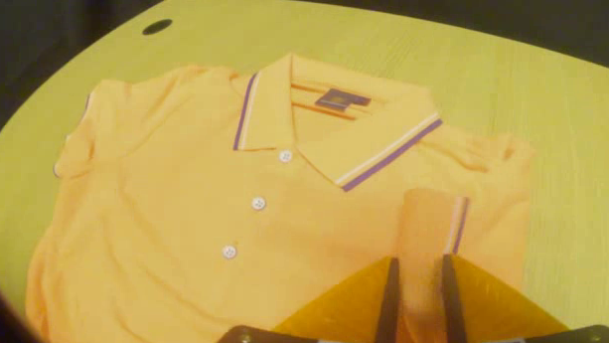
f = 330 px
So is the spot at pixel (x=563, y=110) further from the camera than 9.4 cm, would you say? Yes
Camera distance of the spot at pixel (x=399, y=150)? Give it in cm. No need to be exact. Roughly 21 cm
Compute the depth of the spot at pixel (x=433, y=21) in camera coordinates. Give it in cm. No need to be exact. Roughly 36 cm
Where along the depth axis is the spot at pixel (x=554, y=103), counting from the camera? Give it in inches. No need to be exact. Roughly 9 in
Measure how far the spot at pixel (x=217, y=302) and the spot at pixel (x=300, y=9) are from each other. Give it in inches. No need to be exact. Roughly 17 in
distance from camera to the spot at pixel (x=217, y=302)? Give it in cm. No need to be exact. Roughly 17 cm
